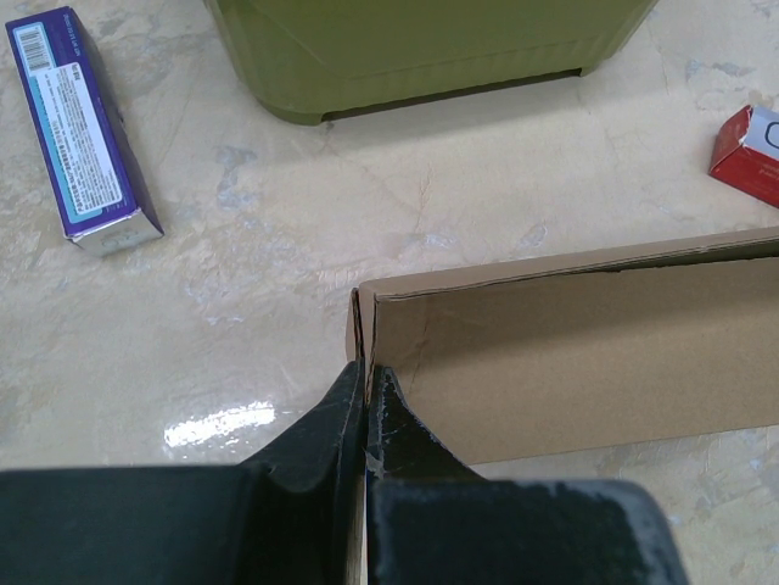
Input: Give the horizontal offset in the image from the fingertips to the green tub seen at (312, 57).
Output: About 4.5cm left.
Input: Which one are the fingertips closer to: the purple carton seen at (106, 210) or the paper box seen at (621, 346)?
Output: That's the paper box.
Input: I want to know the distance between the gripper fingertips and the red carton seen at (745, 161).
Output: Around 39.0cm, I'd say.
